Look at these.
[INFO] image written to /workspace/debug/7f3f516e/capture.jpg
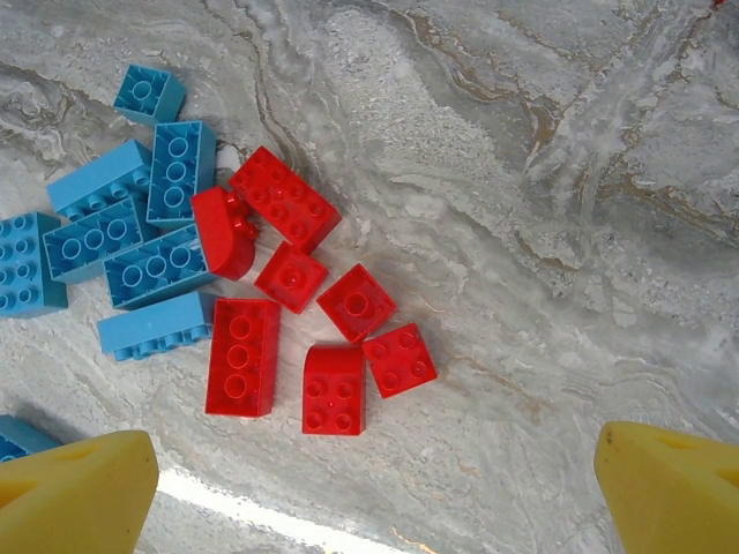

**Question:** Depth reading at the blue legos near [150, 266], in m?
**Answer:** 0.267 m or so.

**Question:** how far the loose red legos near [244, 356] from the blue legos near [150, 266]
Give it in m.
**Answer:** Close to 0.080 m.

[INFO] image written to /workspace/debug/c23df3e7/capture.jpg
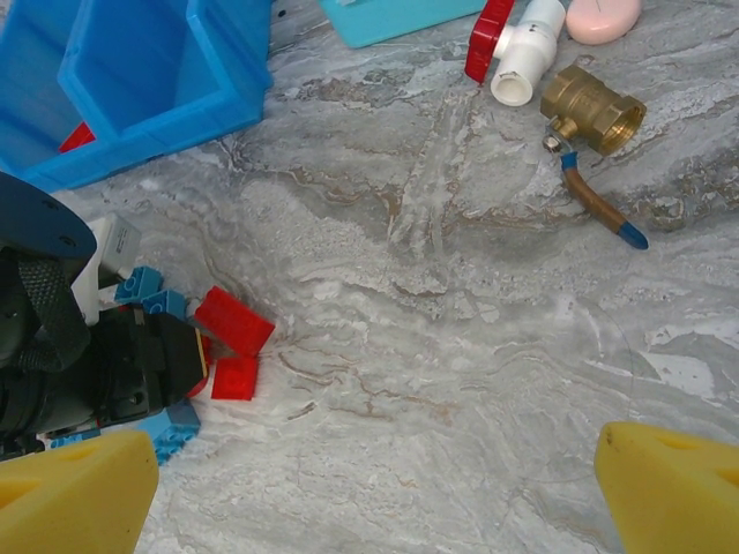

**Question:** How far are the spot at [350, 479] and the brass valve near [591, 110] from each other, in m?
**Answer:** Straight line: 0.283 m.

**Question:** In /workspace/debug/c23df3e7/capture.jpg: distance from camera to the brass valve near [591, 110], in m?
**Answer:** 0.283 m from the camera.

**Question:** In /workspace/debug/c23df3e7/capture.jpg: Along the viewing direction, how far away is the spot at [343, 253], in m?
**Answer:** Looks like 0.359 m.

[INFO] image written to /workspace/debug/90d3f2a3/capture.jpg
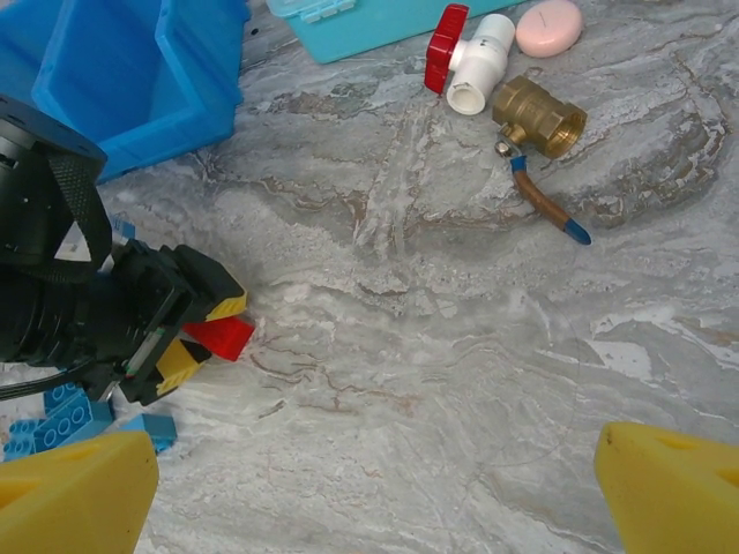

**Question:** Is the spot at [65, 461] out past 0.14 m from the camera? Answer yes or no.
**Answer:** No.

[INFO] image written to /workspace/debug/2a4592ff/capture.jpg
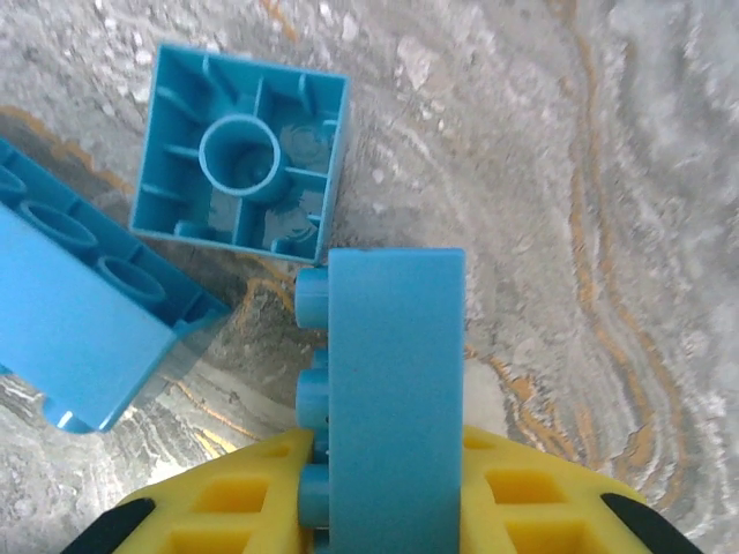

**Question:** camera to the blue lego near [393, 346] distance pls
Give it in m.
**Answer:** Approximately 0.062 m.

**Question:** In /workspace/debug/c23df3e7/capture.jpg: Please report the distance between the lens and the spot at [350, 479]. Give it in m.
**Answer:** Maybe 0.293 m.

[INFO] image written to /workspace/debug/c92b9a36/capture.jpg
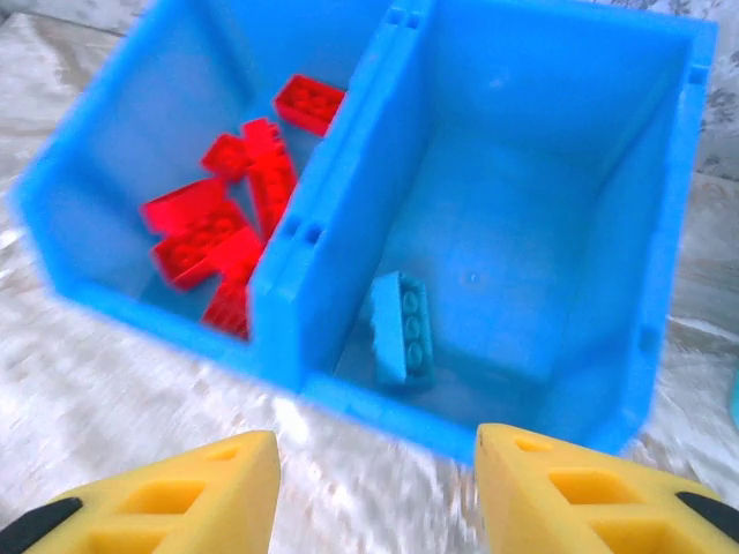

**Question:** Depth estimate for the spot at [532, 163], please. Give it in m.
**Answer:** 0.325 m.

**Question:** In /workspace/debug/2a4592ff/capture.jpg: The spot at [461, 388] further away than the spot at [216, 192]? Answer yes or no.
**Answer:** No.

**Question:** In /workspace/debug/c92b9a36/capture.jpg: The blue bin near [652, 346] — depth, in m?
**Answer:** Close to 0.170 m.

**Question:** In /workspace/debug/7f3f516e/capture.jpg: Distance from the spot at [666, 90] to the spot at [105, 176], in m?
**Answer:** Best guess: 0.335 m.

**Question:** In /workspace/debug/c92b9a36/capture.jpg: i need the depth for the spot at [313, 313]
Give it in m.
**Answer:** I'd estimate 0.218 m.

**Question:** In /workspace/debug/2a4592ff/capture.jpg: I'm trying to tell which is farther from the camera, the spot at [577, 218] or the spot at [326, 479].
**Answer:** Looks like the spot at [577, 218].

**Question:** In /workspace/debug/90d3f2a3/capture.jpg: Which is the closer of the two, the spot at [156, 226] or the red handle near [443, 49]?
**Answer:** The red handle near [443, 49], by the look of it.

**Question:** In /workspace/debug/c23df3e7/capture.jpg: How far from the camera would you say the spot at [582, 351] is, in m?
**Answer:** That's 0.267 m.

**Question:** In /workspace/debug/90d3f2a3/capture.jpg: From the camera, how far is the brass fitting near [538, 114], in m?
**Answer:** Depth: 0.305 m.

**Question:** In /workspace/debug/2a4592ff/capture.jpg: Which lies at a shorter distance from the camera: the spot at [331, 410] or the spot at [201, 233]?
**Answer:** That's the spot at [331, 410].

